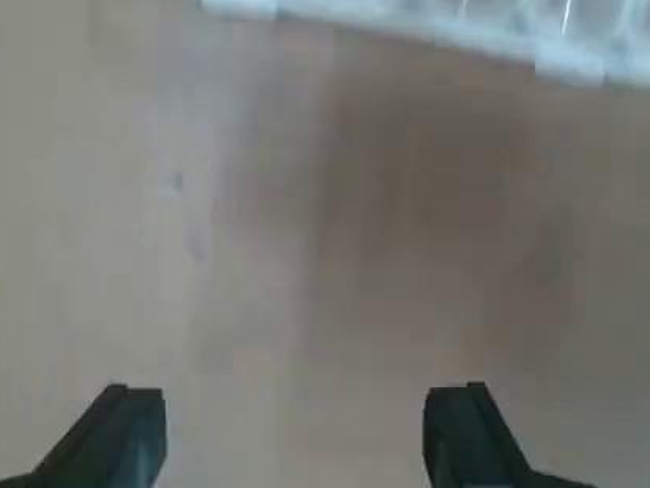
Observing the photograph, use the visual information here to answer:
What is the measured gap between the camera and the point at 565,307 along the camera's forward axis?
1.028ft

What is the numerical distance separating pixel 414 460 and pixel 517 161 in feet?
0.54

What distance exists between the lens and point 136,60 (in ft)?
0.92

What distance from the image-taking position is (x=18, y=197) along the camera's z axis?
0.29m

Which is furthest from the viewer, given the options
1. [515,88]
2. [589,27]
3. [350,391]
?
[350,391]

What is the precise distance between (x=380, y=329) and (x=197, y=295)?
0.09 meters

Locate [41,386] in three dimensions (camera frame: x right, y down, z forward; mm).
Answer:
(-142, 71, 312)

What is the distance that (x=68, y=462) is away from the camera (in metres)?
0.10

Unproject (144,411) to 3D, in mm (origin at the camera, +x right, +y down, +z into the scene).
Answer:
(-35, 32, 119)

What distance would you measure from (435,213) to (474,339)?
0.228ft

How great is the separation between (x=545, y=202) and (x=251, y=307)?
0.16m

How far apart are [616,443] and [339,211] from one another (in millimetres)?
198

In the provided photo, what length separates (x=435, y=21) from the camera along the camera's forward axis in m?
0.25

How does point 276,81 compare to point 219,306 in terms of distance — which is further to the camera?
point 219,306

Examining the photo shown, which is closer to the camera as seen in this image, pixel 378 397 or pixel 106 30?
pixel 106 30

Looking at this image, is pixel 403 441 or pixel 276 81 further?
pixel 403 441

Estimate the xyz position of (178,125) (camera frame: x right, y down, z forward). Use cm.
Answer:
(-6.9, -5.6, 28.6)

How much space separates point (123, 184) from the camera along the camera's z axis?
291 millimetres

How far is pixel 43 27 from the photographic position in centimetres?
27.4

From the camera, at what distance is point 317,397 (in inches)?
12.56

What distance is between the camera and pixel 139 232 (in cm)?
29.7

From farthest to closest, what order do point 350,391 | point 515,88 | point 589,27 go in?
1. point 350,391
2. point 515,88
3. point 589,27

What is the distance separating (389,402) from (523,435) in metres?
0.07
